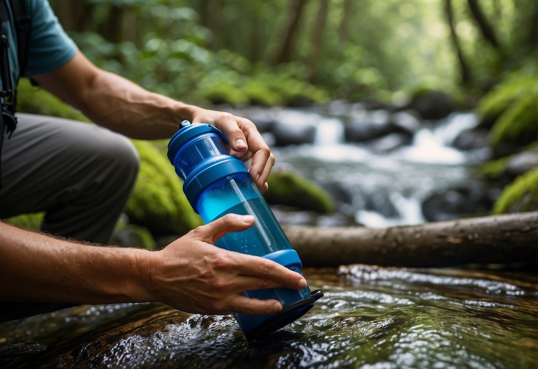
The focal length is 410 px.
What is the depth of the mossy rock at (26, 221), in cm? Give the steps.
Endpoints: (4, 220), (44, 215)
Real span ≈ 27.6 cm
Span in pixels = √((44 − 4)² + (220 − 215)²) = 40 px
Depth = focal length × real span / span in pixels = 410 × 27.6 / 40 = 282.9 cm
